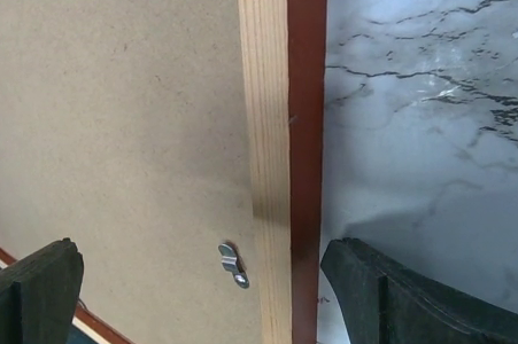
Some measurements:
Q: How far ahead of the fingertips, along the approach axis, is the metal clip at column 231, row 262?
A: 0.6 in
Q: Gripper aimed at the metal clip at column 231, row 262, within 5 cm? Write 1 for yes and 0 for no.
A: 1
